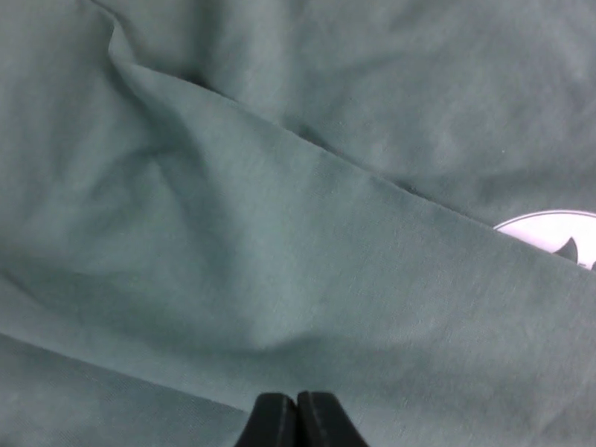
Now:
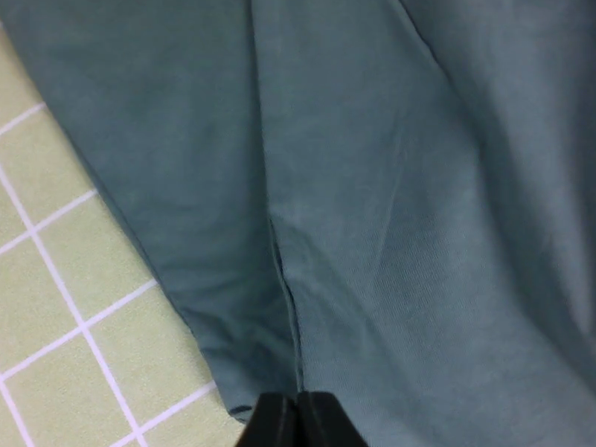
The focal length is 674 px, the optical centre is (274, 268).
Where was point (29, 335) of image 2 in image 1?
out of view
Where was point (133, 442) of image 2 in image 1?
out of view
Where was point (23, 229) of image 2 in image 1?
out of view
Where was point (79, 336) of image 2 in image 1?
out of view
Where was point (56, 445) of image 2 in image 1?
out of view
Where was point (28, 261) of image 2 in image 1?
out of view
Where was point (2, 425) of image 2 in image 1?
out of view
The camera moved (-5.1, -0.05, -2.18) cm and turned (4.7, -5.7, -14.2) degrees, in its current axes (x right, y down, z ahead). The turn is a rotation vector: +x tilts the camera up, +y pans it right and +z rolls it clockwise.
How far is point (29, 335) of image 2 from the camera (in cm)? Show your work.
Same point in image 1: out of view, so can't triangulate
Depth: about 29.0 cm
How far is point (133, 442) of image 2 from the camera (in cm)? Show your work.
Same point in image 1: out of view, so can't triangulate
Depth: about 27.1 cm
